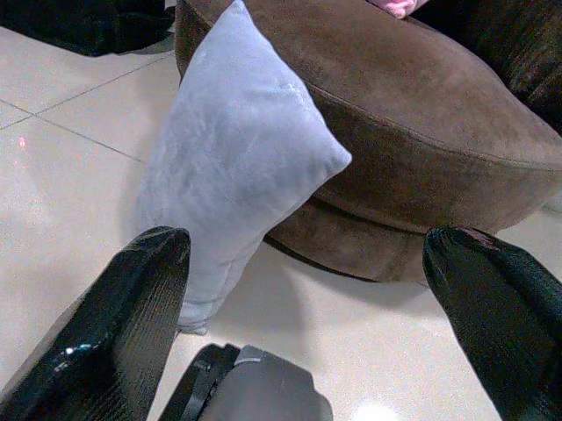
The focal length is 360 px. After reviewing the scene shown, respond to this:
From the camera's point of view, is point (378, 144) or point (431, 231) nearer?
point (431, 231)

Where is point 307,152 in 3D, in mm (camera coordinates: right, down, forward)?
(25, -50, 323)

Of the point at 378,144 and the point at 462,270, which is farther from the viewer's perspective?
the point at 378,144

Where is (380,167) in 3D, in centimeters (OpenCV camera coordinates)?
(13.5, -5.3, 47.9)

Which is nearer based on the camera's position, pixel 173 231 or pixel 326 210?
pixel 173 231

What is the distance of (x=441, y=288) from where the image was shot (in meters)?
0.096

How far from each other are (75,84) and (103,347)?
1.112 meters

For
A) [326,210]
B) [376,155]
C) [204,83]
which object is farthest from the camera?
[326,210]

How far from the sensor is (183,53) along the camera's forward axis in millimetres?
642

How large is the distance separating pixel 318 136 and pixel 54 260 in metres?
0.484

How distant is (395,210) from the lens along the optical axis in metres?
0.521

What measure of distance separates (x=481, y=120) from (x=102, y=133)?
783 mm

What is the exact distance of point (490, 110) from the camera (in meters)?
0.466

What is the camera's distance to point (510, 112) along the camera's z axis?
19.08 inches

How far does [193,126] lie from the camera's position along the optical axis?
1.281 feet

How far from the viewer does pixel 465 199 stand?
1.633ft

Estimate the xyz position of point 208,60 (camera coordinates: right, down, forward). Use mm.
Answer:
(-83, -169, 410)

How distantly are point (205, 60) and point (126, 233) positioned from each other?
0.367 meters

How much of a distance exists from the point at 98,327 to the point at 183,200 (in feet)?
1.161

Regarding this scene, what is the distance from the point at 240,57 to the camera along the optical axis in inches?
15.40

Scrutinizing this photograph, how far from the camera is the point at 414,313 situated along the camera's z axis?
683mm

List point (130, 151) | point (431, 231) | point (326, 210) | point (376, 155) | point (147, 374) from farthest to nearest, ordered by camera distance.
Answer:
point (130, 151)
point (326, 210)
point (376, 155)
point (431, 231)
point (147, 374)

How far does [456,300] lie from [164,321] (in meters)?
0.071
